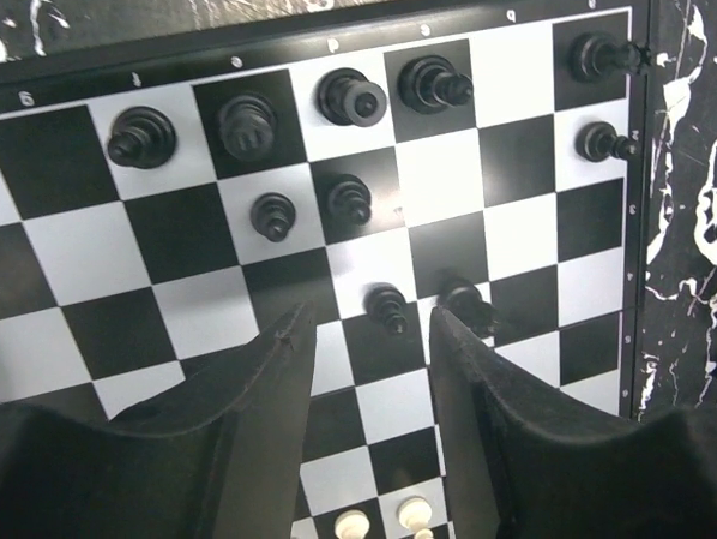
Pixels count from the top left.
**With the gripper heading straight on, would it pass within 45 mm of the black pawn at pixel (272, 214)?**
yes

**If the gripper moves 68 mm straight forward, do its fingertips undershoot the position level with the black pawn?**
no

